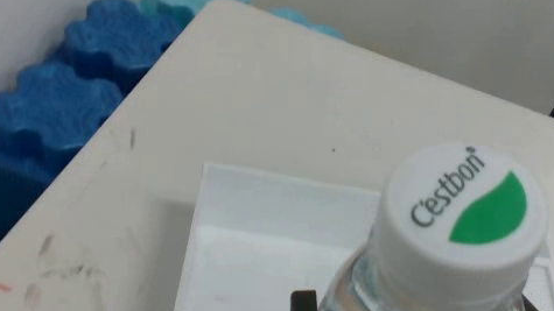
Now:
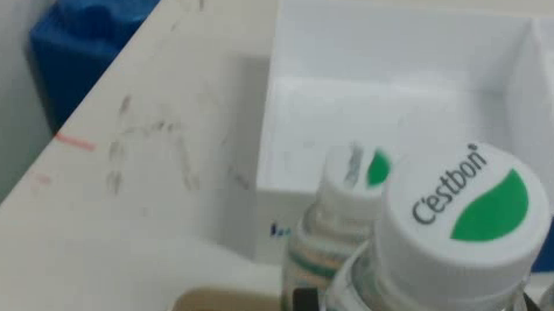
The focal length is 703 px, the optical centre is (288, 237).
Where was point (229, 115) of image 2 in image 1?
[147, 263]
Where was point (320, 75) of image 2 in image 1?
[238, 228]
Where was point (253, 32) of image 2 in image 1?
[179, 176]
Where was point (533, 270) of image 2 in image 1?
out of view
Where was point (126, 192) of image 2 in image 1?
out of view
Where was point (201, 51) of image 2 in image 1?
[127, 193]
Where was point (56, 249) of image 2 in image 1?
out of view
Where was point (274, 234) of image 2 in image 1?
out of view
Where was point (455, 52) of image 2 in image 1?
[361, 224]
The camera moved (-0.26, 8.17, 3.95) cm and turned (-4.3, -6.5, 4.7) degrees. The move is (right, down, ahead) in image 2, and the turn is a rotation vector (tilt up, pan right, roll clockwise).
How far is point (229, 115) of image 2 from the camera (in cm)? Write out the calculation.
Same point in image 1: (147, 263)
Lens distortion: small
With the camera's turn undone = (147, 263) rotated by (4.3, 6.5, -4.7) degrees = (229, 218)
Disparity in y = 218 - 115 = 103 px
Pixels from centre = 218 - 237 = -19 px
Depth = (focal length · move down - pixels from centre · move ahead) / disparity = (703 · 8.17 - (-19) · 3.95) / 103 = (5743.51 - (-75.05)) / 103 = 5818.56 / 103 = 56.5 cm
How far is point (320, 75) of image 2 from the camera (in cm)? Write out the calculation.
Same point in image 1: (238, 228)
Lens distortion: small
With the camera's turn undone = (238, 228) rotated by (4.3, 6.5, -4.7) degrees = (315, 176)
Disparity in y = 176 - 75 = 101 px
Pixels from centre = 176 - 237 = -61 px
Depth = (focal length · move down - pixels from centre · move ahead) / disparity = (703 · 8.17 - (-61) · 3.95) / 101 = (5743.51 - (-240.95)) / 101 = 5984.46 / 101 = 59.3 cm
